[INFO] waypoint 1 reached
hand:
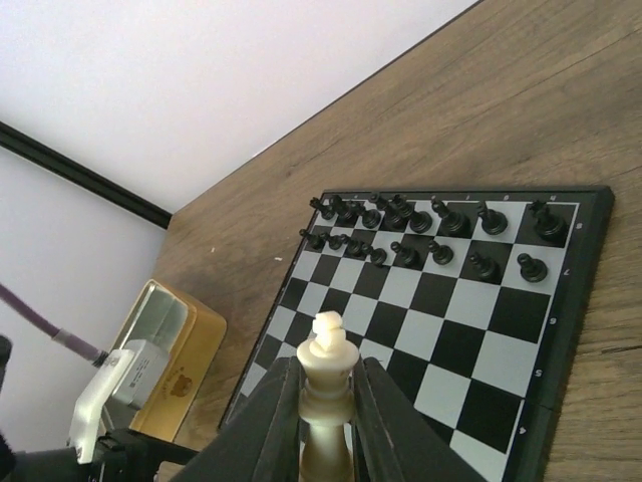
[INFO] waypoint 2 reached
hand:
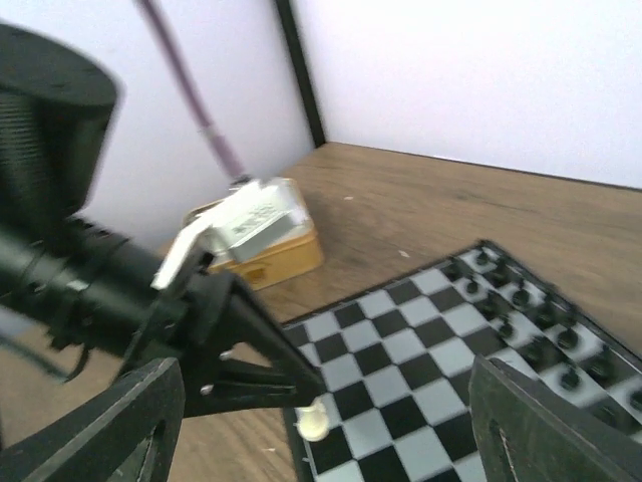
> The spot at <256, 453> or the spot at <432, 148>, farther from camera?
the spot at <432, 148>
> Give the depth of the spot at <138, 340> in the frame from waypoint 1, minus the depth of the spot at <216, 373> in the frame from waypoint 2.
8.0 centimeters
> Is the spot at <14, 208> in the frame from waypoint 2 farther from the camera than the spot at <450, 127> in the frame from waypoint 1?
no
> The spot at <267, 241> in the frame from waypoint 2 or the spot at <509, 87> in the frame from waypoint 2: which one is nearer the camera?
the spot at <267, 241> in the frame from waypoint 2
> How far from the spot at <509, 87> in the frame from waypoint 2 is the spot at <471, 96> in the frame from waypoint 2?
5.9 centimeters
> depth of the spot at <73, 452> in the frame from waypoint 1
24.4 centimeters
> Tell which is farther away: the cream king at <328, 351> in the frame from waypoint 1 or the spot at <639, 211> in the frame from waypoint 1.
the spot at <639, 211> in the frame from waypoint 1
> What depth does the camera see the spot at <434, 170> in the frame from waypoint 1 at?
37.2 centimeters
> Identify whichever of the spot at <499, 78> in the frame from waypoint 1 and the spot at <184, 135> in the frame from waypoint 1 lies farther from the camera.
the spot at <184, 135> in the frame from waypoint 1
